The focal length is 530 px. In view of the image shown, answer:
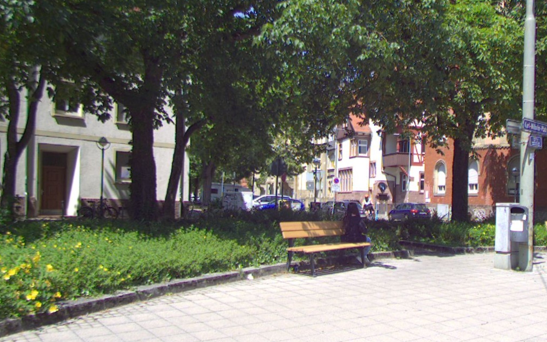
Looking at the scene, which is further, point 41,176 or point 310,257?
point 41,176

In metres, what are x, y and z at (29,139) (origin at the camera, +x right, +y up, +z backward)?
(-11.21, 1.35, -25.94)

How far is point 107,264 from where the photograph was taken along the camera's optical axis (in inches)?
253

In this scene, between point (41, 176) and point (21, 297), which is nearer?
point (21, 297)

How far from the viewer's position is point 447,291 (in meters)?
7.58

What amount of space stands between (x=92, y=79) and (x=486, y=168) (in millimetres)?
29801

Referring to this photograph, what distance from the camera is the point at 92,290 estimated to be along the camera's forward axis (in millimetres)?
6062

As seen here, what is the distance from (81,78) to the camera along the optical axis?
1261 centimetres

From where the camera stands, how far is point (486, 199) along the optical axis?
115ft

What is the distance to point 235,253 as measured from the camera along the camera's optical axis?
8394 millimetres

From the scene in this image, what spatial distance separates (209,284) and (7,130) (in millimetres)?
16815

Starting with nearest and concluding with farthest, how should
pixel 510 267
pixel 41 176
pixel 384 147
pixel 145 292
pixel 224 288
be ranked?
1. pixel 145 292
2. pixel 224 288
3. pixel 510 267
4. pixel 41 176
5. pixel 384 147

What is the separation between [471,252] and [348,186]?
50013 mm

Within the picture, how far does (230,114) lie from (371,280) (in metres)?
9.71

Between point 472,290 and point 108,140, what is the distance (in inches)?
931

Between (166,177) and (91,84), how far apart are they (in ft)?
59.5

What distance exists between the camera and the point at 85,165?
27.6 meters

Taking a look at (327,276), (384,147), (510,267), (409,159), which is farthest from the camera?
(384,147)

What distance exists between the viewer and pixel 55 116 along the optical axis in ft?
87.6

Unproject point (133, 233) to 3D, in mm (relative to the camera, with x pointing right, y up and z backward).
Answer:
(-2338, -1028, -9187)

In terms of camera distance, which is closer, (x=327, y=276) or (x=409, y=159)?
(x=327, y=276)

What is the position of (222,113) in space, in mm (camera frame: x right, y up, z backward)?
(-1423, 1583, -15681)

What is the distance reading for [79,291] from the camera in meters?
6.06
